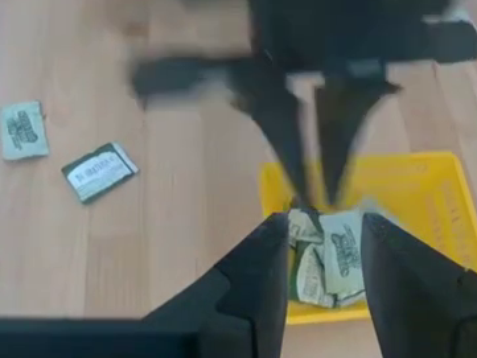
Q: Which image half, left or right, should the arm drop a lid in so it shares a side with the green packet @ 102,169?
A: left
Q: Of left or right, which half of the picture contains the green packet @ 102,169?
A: left
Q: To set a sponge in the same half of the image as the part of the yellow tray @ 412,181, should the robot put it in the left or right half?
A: right
